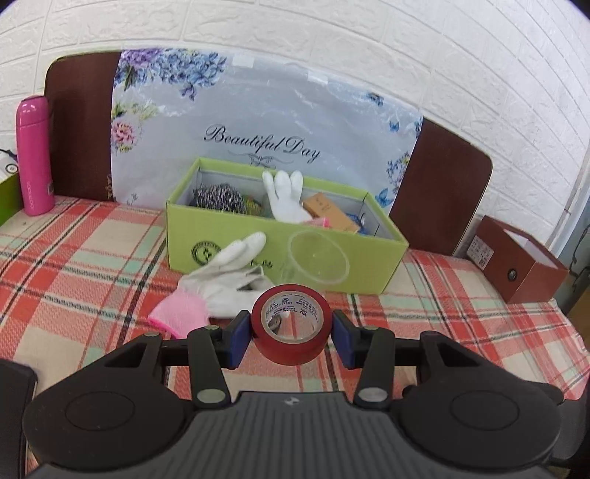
lens-to-spot at pixel (73, 318) distance: 20.3 cm
depth reading for the plaid cloth @ (73, 265): 25.3 cm
farther from camera (the spot at pixel (435, 316) vs the brown box @ (516, 258)): the brown box @ (516, 258)
camera range to the metal scrubber @ (219, 198): 32.2 cm
deeper object, the floral sheet @ (257, 106) vs the spot at pixel (516, 237): the spot at pixel (516, 237)
